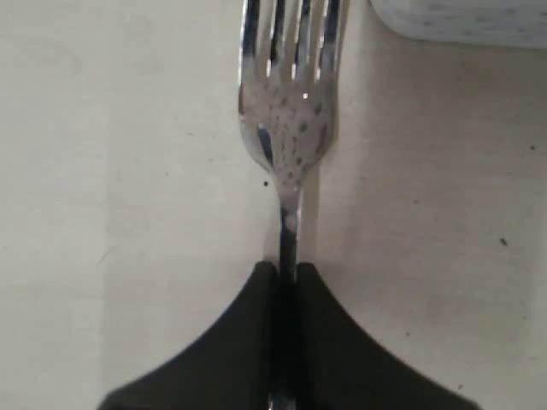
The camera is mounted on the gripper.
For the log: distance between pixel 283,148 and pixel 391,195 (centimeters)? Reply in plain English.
Best guess: 3.4 centimetres.
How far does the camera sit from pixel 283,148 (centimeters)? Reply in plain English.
I'd say 11.8 centimetres.
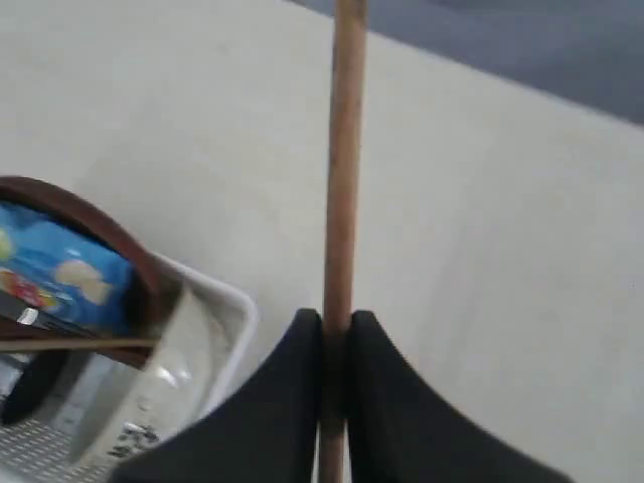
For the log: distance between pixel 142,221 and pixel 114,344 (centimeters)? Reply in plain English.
Best guess: 11.4 centimetres.
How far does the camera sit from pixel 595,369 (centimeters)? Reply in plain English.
I'd say 38.3 centimetres.
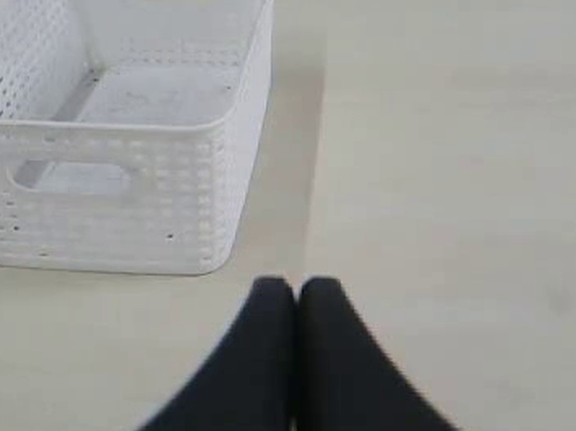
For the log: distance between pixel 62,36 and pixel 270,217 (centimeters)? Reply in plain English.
Best guess: 19.6 centimetres.
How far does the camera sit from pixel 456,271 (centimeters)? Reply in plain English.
I'd say 39.1 centimetres.
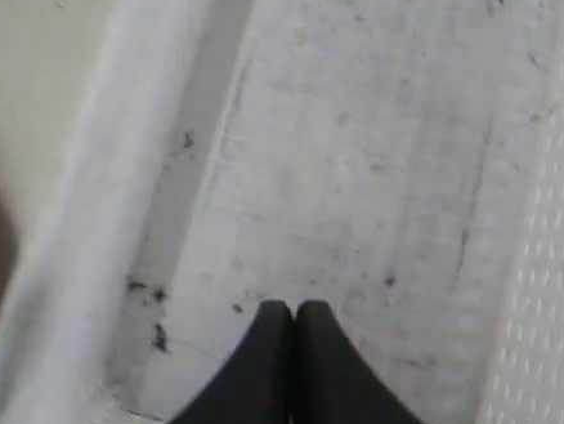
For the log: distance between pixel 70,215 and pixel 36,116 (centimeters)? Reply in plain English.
Best guess: 3.5 centimetres.
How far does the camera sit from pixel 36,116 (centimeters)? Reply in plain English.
I'd say 21.2 centimetres.
